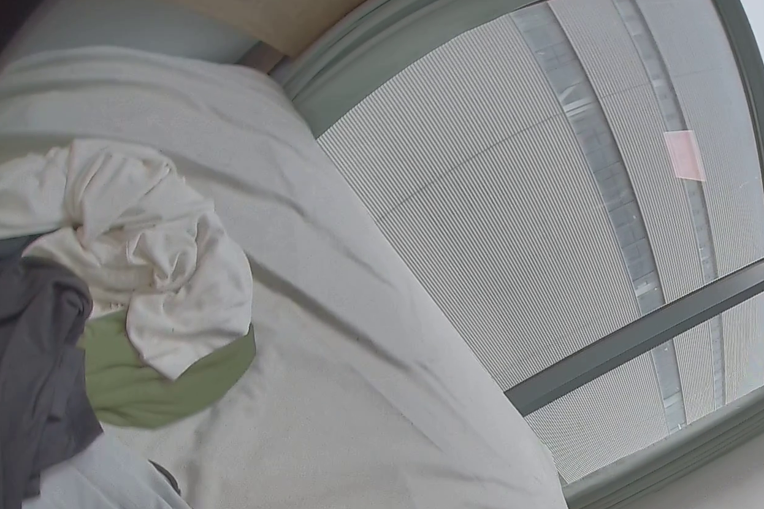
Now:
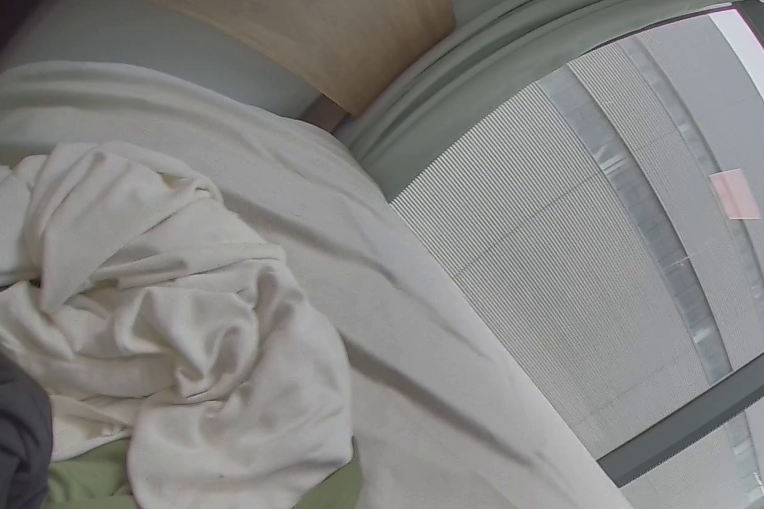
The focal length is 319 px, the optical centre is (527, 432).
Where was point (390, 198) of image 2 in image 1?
[319, 133]
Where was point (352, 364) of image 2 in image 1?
[255, 277]
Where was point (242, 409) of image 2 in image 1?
[186, 296]
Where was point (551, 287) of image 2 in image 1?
[465, 223]
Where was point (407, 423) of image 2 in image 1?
[295, 322]
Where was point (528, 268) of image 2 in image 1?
[443, 204]
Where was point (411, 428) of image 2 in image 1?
[297, 325]
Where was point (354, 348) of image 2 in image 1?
[258, 267]
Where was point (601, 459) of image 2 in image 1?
[510, 390]
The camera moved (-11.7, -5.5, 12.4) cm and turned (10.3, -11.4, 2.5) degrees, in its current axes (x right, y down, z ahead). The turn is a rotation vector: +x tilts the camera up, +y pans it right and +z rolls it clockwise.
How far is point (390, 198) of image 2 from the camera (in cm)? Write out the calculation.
In image 1: (319, 133)
Lens distortion: too large to triangulate
Depth ≈ 73.2 cm
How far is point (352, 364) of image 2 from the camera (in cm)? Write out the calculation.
In image 1: (255, 277)
Lens distortion: too large to triangulate
Depth ≈ 26.7 cm
